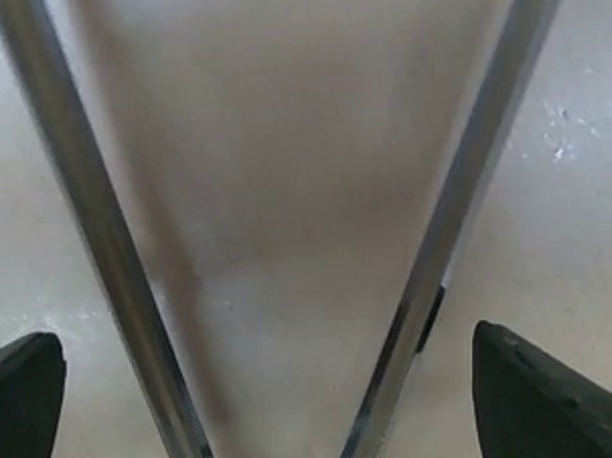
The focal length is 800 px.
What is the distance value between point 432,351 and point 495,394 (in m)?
0.033

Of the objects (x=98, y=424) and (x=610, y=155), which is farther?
(x=98, y=424)

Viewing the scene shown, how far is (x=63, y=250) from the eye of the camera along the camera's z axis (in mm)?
162

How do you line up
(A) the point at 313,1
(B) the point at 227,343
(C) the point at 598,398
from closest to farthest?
(C) the point at 598,398 < (A) the point at 313,1 < (B) the point at 227,343

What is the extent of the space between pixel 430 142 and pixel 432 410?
2.38 inches

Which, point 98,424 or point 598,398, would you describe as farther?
point 98,424

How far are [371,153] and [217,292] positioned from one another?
4.3cm

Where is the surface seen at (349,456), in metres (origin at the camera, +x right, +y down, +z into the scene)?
(0.010, 0.051, 0.179)

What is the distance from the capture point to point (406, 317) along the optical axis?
0.545ft

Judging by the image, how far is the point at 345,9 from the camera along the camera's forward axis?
0.144 metres

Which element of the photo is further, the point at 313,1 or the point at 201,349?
the point at 201,349

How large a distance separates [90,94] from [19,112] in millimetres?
14

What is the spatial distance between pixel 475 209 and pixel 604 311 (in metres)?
0.036

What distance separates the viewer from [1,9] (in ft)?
0.473

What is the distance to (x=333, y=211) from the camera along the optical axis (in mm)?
158

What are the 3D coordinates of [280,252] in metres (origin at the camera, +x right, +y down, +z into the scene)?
(-0.005, 0.005, 0.162)

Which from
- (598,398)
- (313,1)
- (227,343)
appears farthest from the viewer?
(227,343)

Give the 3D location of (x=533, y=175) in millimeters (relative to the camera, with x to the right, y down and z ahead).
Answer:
(44, -10, 155)

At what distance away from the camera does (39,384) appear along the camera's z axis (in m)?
0.135

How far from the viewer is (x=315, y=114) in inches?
5.95

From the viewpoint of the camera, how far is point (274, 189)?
0.157 m

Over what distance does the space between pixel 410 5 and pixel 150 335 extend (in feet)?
0.277

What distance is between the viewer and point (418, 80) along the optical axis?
0.487 feet
